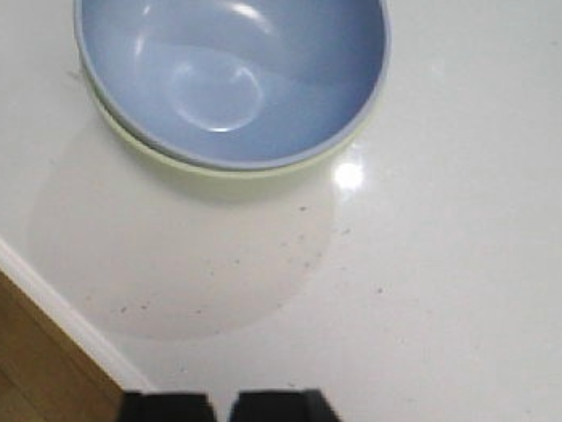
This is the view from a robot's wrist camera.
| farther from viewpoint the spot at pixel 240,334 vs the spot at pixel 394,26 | The spot at pixel 394,26. |
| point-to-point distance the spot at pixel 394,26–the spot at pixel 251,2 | 92 millimetres. |
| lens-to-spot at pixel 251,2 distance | 390 millimetres. |
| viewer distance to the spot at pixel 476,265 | 376 millimetres. |
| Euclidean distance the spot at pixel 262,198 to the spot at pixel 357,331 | 78 millimetres. |
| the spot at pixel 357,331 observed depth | 353 millimetres. |
